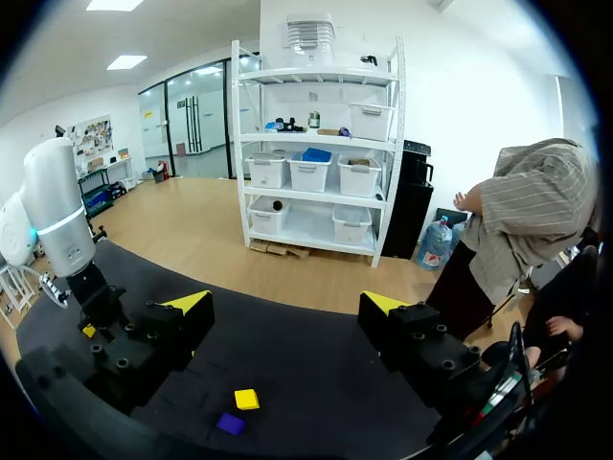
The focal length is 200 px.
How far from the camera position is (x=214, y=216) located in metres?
2.320

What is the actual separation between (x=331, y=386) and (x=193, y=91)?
13.598 feet

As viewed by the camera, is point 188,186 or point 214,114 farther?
point 188,186

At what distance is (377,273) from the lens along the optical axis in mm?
1482

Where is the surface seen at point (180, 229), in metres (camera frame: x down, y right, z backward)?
(0.075, -1.277, -2.055)

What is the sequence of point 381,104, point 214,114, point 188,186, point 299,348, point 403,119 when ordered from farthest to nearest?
point 188,186 → point 214,114 → point 381,104 → point 403,119 → point 299,348

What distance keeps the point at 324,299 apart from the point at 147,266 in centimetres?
110.5

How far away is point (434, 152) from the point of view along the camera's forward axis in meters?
1.439

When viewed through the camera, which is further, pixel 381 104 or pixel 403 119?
pixel 381 104

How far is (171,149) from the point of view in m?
3.507

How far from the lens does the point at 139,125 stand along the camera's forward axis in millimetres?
3280

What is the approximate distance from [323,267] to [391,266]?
1.939ft

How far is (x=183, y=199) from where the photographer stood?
2.776 metres

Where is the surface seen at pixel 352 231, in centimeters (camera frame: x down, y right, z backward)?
(6.5, 45.9, -150.4)

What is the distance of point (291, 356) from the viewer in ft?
0.999

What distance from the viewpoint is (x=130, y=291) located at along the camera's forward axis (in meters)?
0.392

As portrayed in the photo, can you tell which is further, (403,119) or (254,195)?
(254,195)

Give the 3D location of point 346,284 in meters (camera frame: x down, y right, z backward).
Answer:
(0.450, 0.391, -1.406)

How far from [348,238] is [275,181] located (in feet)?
2.324

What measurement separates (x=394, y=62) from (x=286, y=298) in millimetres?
2054

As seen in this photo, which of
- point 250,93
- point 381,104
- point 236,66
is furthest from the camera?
point 250,93

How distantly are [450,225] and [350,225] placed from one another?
3.813 ft

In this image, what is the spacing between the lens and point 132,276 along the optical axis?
442 millimetres
